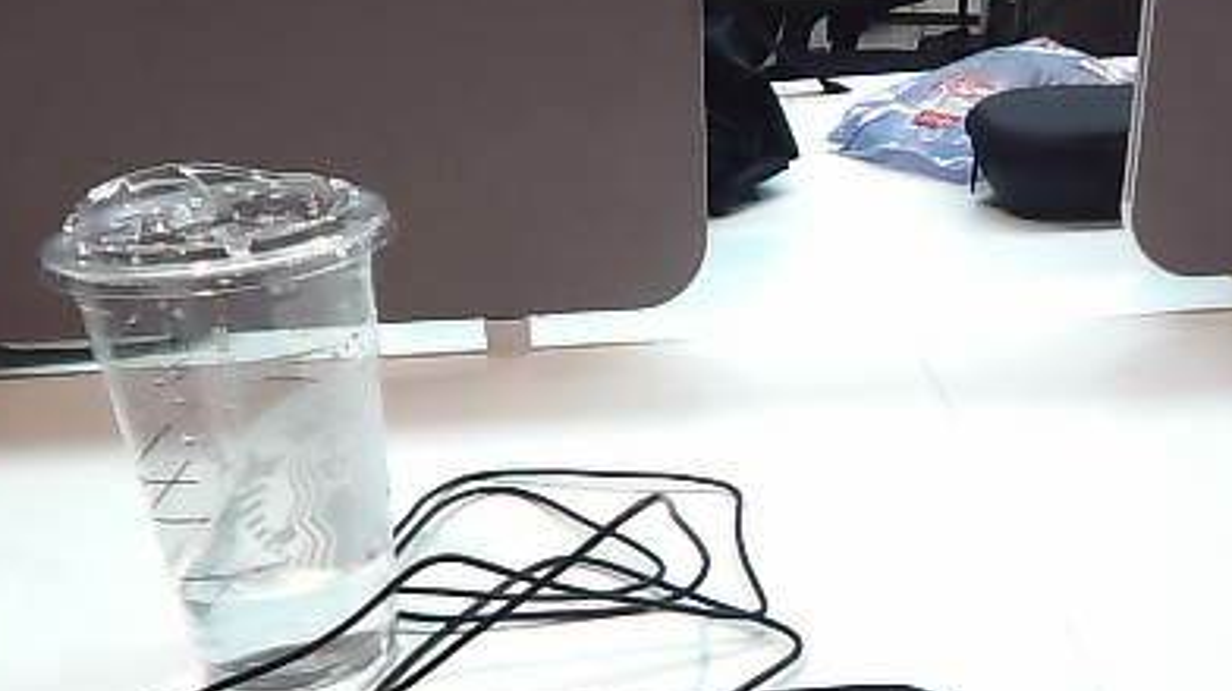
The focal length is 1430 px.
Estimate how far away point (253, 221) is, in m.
0.392
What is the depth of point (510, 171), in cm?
67.2
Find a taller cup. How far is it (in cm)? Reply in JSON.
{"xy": [218, 284], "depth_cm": 36.9}
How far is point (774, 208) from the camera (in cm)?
95.0
